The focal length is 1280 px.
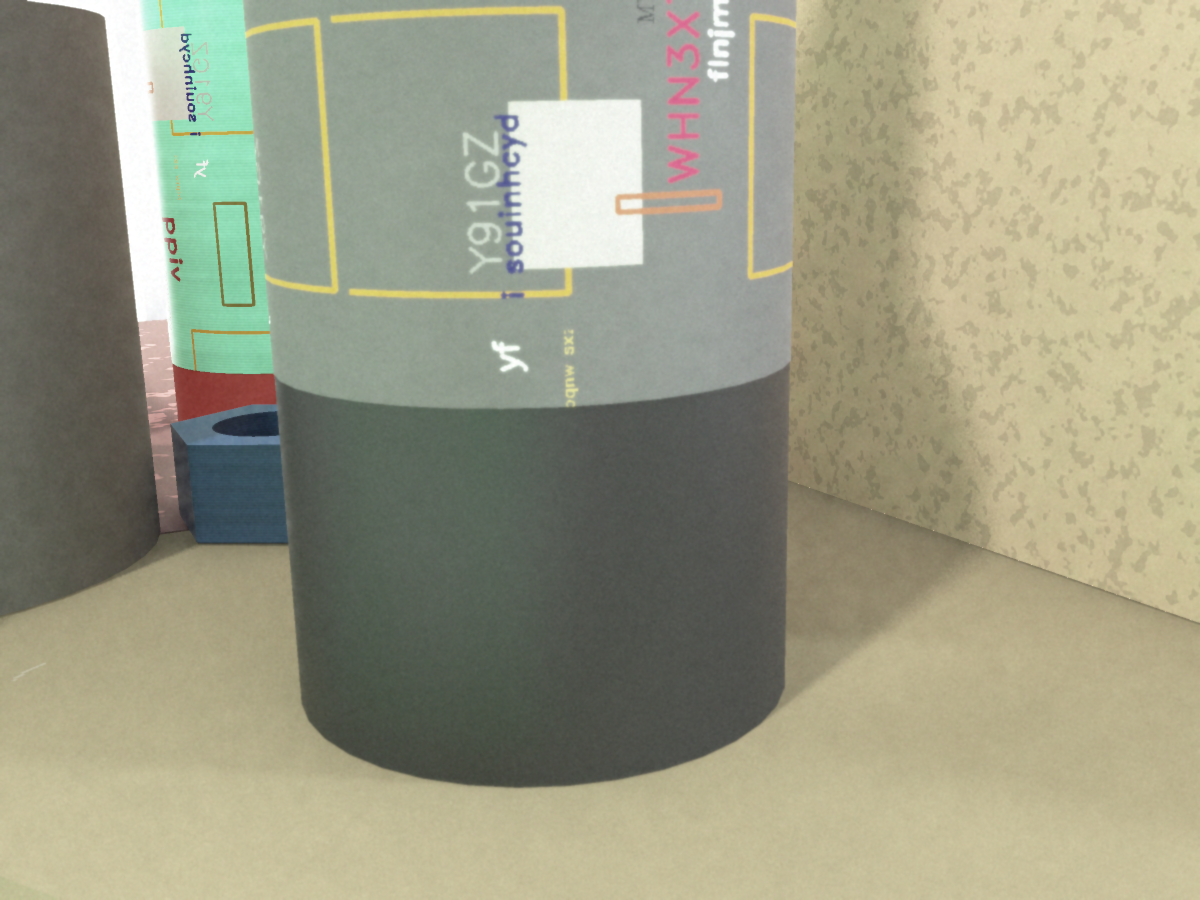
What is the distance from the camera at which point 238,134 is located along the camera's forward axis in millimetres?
271

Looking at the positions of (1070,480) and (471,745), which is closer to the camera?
(471,745)

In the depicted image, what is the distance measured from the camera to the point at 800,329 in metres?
0.235

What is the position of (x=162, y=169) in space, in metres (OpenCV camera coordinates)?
(-0.096, -0.062, 0.282)

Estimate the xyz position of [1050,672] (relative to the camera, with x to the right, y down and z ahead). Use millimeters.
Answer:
(55, 27, 157)

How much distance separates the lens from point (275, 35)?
124 mm

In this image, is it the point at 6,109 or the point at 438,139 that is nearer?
the point at 438,139

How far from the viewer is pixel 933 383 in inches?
8.17

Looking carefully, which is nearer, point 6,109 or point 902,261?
point 6,109

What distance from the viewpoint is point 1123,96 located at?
0.170 m

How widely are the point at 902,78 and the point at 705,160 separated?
95 millimetres

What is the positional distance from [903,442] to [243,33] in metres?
0.160

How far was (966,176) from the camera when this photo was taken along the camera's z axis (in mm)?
195

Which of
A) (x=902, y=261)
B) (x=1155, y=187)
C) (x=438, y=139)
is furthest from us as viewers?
(x=902, y=261)

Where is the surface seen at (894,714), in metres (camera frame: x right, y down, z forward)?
(0.034, 0.030, 0.147)

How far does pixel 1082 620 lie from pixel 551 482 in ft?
0.288

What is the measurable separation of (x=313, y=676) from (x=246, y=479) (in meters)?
0.074

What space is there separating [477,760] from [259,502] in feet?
0.305

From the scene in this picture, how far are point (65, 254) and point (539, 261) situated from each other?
98 mm

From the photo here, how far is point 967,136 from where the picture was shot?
0.194 meters

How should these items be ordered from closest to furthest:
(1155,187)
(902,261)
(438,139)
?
(438,139) < (1155,187) < (902,261)

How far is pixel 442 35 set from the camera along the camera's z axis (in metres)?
0.115

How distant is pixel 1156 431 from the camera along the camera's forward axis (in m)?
0.172
